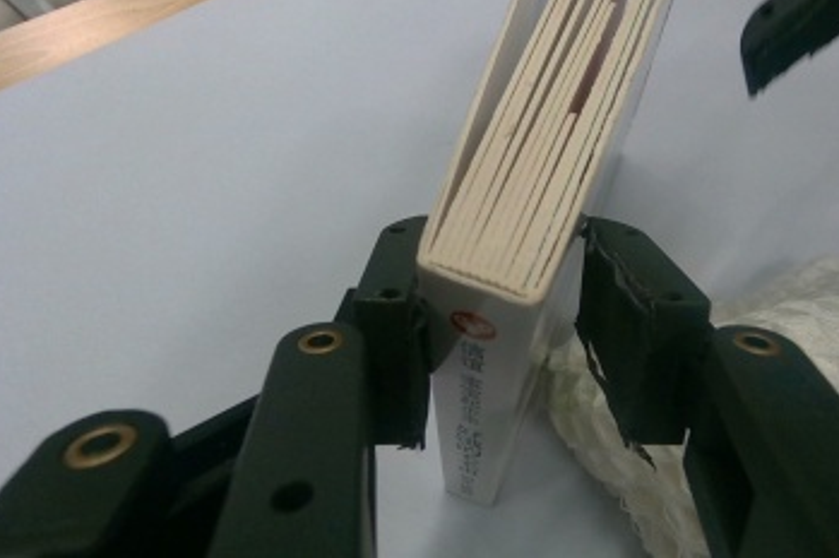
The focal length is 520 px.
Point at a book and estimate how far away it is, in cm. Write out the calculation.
Location: (558, 95)
Endpoints: (439, 199), (574, 241)
Size in the image = sqrt((574 - 439)^2 + (241 - 199)^2) = 141 px
Actual size ≈ 2.2 cm
Distance = focal length * actual size / size in the image = 520 * 2.2 / 141 = 8.1 cm
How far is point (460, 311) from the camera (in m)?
0.080
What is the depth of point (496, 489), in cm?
15.7
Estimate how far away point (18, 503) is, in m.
0.050
